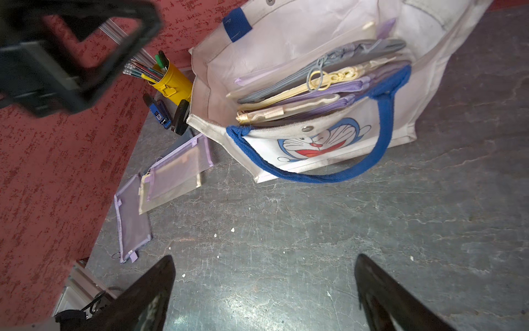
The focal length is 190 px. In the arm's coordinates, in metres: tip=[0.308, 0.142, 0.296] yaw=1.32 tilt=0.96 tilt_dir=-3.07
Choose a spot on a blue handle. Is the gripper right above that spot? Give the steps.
Blue handle: pixel (383, 92)
Spot straight below the gripper: (328, 257)
Gap right in the image ~ 0.088 m
Gap up in the image ~ 0.125 m
Image right, in the arm's axes = (cos(yaw), sin(yaw)) = (cos(1.32), sin(1.32)) = (0.248, 0.969)
Image up, in the arm's axes = (-sin(yaw), cos(yaw)) = (-0.969, 0.248)
Move = gap right * image right + gap up * image up = 0.088 * (0.248, 0.969) + 0.125 * (-0.969, 0.248) = (-0.099, 0.116) m
Target = tip + move = (0.308, 0.142) + (-0.099, 0.116) = (0.209, 0.258) m
Length of the move = sqrt((-0.099)**2 + 0.116**2) = 0.153 m
Lined up (within 0.02 m)? 0.153 >= 0.02, so no
